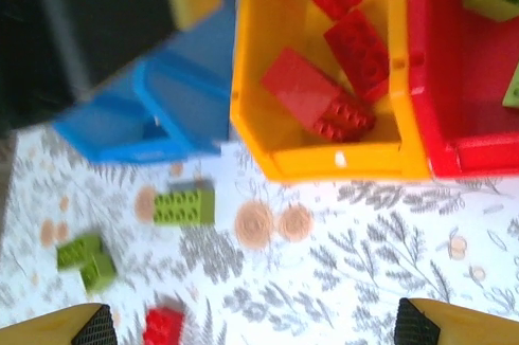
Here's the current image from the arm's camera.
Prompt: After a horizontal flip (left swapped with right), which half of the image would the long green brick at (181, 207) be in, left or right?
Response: right

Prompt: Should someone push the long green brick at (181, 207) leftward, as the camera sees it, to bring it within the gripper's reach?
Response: no

